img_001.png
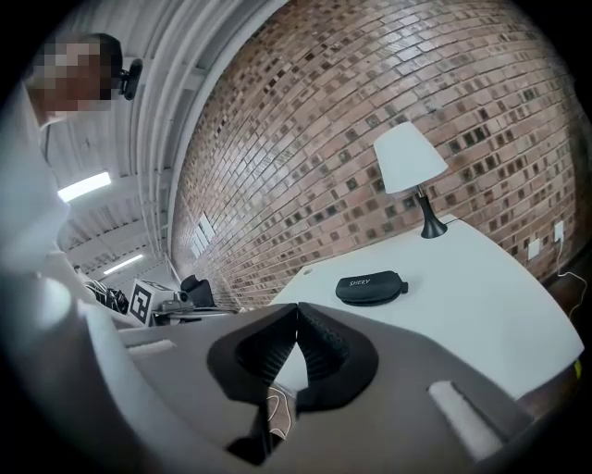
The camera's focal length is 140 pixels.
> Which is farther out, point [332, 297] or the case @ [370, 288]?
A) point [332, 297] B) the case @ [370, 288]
A)
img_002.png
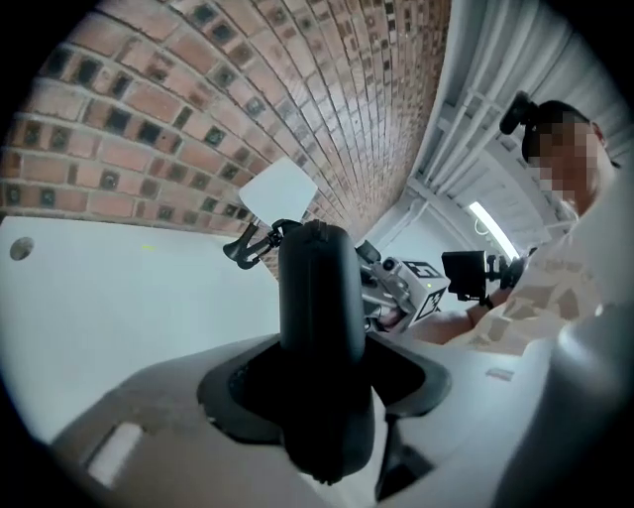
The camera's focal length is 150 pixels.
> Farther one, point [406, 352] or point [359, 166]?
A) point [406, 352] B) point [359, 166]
B)
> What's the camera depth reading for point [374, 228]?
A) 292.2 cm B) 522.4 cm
A)
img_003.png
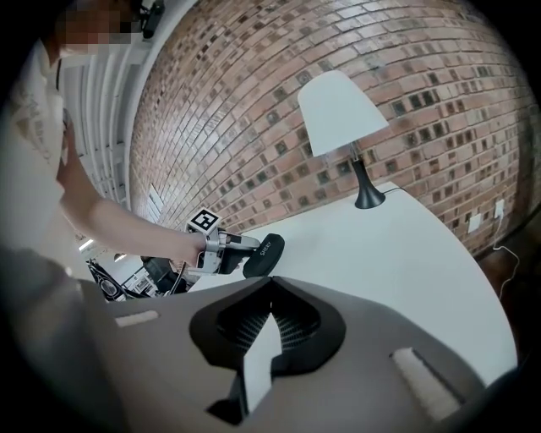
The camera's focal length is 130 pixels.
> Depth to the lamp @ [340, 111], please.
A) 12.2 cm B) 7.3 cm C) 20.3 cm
C)
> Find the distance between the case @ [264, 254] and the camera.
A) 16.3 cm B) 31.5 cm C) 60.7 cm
B)
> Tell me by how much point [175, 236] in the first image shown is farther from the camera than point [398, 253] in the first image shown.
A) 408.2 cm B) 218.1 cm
B)
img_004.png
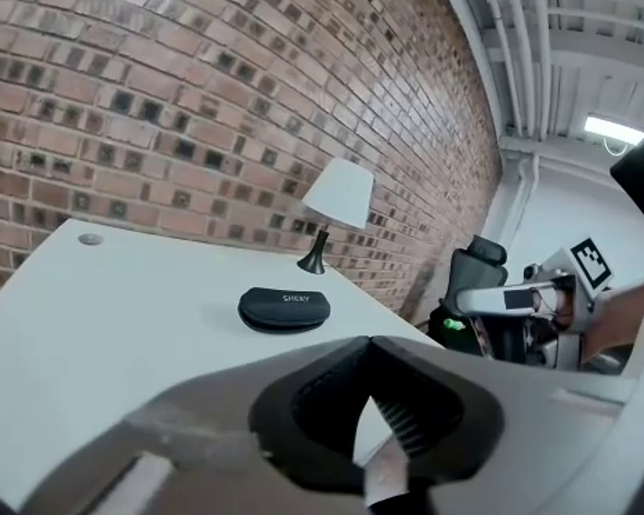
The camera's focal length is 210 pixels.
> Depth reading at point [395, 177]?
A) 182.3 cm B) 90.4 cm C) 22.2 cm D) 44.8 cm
B)
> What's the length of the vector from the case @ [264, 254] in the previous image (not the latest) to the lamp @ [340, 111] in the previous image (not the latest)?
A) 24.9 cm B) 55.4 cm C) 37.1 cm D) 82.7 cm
C)
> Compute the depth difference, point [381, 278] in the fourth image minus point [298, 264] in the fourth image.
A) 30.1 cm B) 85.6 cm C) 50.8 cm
C)
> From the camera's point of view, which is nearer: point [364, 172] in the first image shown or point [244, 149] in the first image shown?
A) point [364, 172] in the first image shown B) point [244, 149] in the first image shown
A)
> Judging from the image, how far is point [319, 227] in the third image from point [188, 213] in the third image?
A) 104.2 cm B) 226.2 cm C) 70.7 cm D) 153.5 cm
A)
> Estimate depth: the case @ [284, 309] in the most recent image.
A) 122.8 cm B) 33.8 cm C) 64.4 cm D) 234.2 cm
B)
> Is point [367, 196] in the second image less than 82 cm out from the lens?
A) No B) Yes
A)
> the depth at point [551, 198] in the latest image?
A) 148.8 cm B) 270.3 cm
A)
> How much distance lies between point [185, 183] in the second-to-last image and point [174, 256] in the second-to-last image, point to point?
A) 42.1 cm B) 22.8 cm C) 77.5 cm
C)
